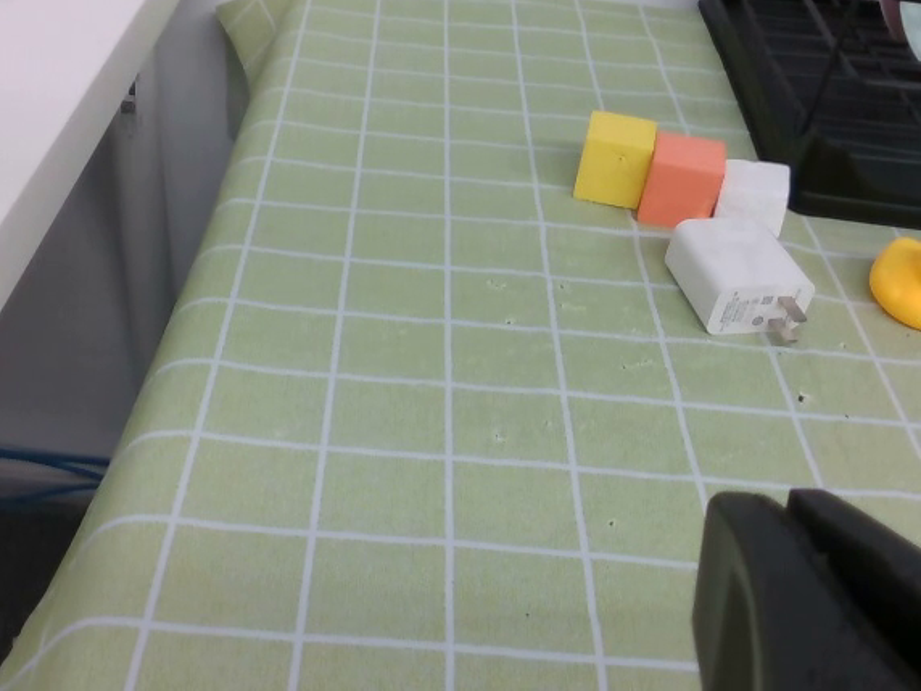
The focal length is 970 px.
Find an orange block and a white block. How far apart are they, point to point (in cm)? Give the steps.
Orange block: at (683, 177), depth ≈ 49.4 cm
White block: at (755, 192), depth ≈ 49.6 cm
Offset across the image ≈ 3.8 cm
Depth offset = 49.6 - 49.4 = 0.2 cm
Distance = sqrt(offset across the image^2 + depth offset^2) = sqrt(3.8^2 + 0.2^2) = 3.8 cm
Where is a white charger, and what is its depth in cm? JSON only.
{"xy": [736, 277], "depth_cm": 43.6}
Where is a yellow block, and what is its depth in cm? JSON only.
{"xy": [615, 158], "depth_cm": 50.8}
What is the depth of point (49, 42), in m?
0.577
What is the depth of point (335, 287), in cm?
45.0
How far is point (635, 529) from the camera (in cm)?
35.5
